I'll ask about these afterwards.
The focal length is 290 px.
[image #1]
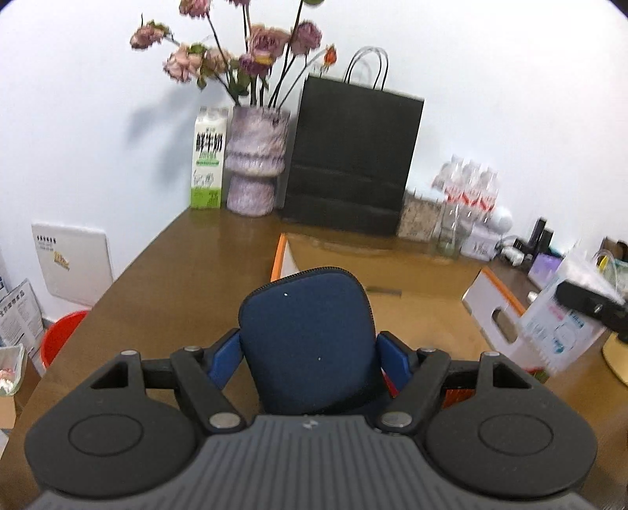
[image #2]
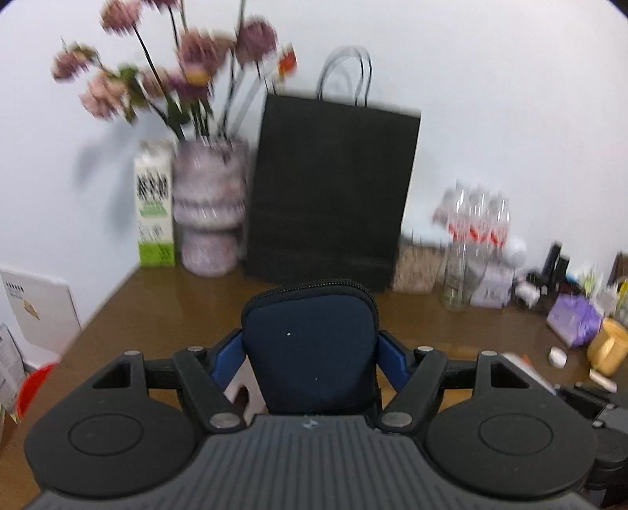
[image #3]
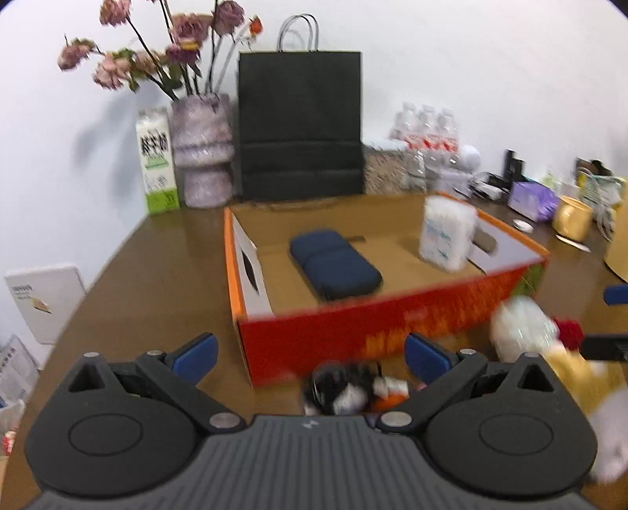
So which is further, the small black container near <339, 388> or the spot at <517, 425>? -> small black container near <339, 388>
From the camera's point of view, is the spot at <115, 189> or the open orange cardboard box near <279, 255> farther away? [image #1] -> spot at <115, 189>
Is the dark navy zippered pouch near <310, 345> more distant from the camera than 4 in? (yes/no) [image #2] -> Yes.
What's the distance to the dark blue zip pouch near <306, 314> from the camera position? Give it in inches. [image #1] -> 5.0
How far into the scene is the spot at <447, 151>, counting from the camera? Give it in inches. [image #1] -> 27.1
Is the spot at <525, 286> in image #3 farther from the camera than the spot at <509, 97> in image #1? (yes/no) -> No.
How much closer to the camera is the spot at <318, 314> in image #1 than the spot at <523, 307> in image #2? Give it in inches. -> 16.6
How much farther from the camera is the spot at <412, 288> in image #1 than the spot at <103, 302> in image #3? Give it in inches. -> 6.3
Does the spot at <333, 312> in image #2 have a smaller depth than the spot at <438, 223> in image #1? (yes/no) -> Yes.
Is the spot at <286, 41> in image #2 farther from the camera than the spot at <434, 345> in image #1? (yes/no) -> Yes.
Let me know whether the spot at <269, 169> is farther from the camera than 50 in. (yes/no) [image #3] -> No.
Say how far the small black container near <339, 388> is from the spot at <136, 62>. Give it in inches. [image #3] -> 26.4
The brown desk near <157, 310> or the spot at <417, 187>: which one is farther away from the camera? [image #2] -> spot at <417, 187>
